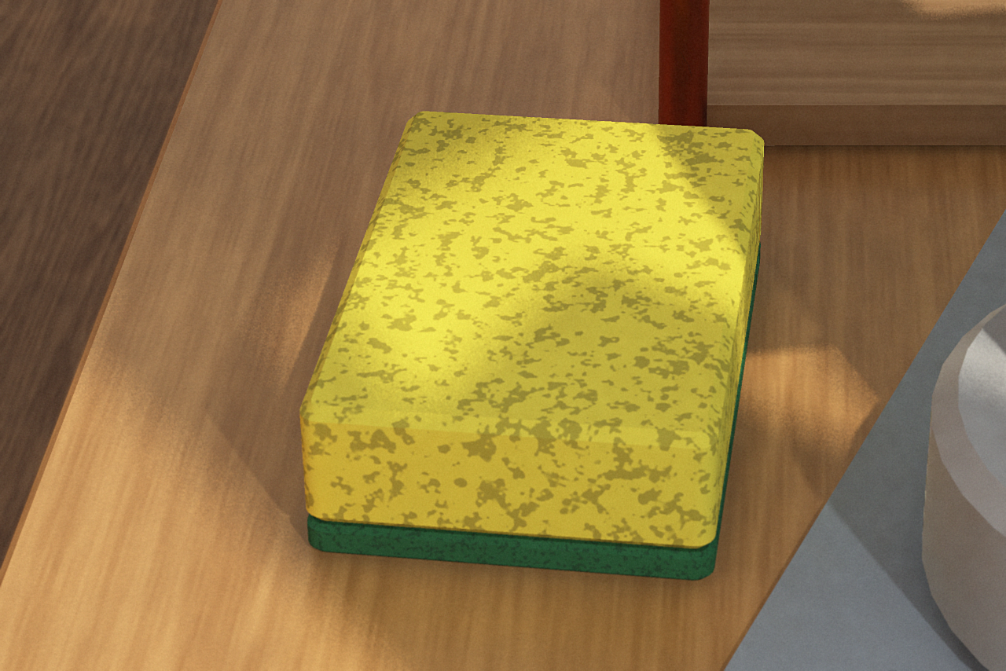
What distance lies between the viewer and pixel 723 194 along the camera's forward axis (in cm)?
54.2

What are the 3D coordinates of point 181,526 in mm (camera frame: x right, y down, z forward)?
(-56, 33, 508)

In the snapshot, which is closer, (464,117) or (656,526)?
(656,526)

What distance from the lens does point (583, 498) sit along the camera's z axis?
485 millimetres

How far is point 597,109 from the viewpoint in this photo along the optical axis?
63.4cm

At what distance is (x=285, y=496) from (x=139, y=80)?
5.602 feet

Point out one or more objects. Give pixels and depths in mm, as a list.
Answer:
- sponge (541, 348): 499 mm

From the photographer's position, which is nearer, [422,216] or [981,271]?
[422,216]

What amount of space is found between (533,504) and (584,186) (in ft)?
0.27

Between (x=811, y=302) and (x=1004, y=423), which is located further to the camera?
(x=811, y=302)

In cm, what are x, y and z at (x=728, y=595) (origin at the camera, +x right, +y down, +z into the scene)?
(3.8, 4.4, 48.9)

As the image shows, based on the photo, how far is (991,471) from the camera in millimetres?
456

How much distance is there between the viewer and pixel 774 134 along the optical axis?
2.020ft

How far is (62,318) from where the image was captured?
6.263ft

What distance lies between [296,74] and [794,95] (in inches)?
4.48

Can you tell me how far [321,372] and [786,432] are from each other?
0.296 ft

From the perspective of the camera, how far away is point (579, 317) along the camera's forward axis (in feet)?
1.66

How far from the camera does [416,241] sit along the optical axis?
0.53 meters
